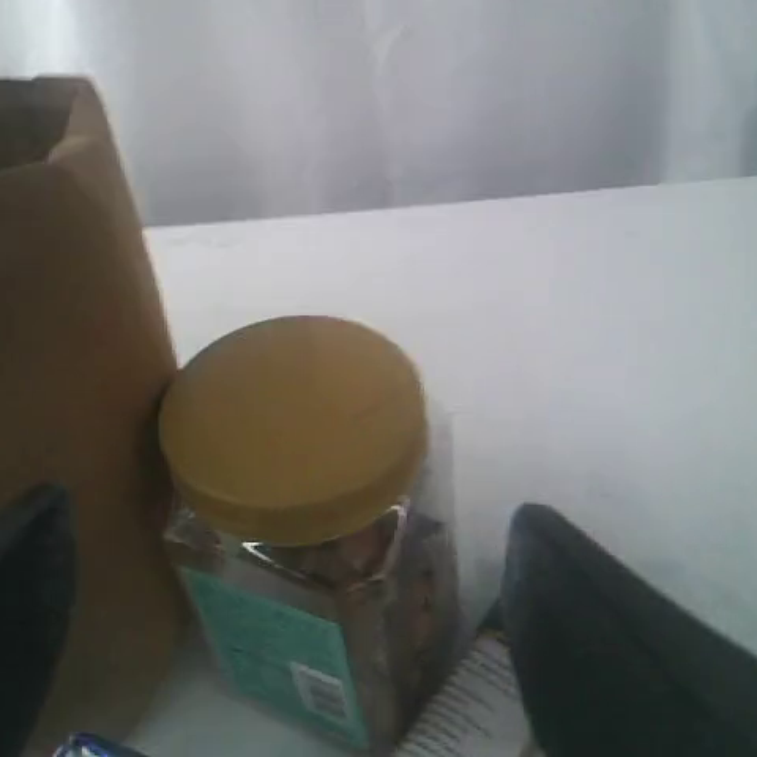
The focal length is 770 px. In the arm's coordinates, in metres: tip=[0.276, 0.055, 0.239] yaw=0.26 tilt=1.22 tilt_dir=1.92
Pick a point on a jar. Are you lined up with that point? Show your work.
Jar: at (298, 426)
Where the gripper would land, going straight down: below the image
Gap right in the image: about -0.017 m
Gap up in the image: about 0.114 m
Image right, in the arm's axes = (cos(yaw), sin(yaw)) = (cos(0.26), sin(0.26)) = (0.966, 0.257)
Image up, in the arm's axes = (-sin(yaw), cos(yaw)) = (-0.257, 0.966)
Move = gap right * image right + gap up * image up = -0.017 * (0.966, 0.257) + 0.114 * (-0.257, 0.966) = (-0.046, 0.106) m
Goal = tip + move = (0.276, 0.055) + (-0.046, 0.106) = (0.230, 0.161) m
Distance to move = sqrt((-0.046)^2 + 0.106^2) = 0.116 m
Lined up (within 0.02 m)? 0.116 >= 0.02, so no
